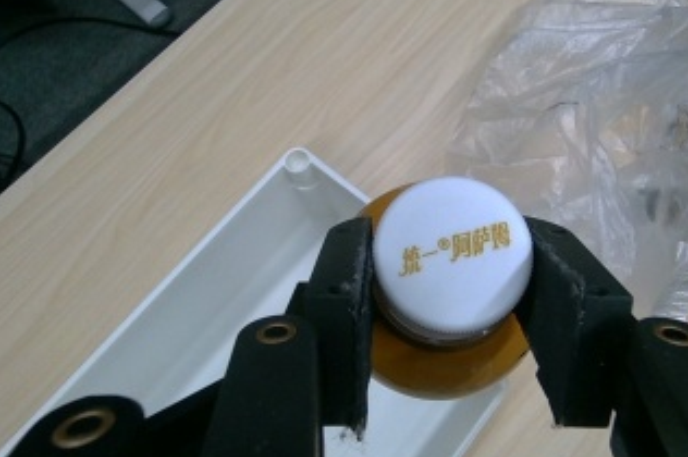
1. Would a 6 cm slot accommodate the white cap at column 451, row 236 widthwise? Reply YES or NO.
YES
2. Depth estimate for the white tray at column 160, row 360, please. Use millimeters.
340 mm or so.
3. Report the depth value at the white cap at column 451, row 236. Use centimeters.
9 cm or so.
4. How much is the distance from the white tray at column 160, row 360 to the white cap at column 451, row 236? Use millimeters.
Close to 324 mm.
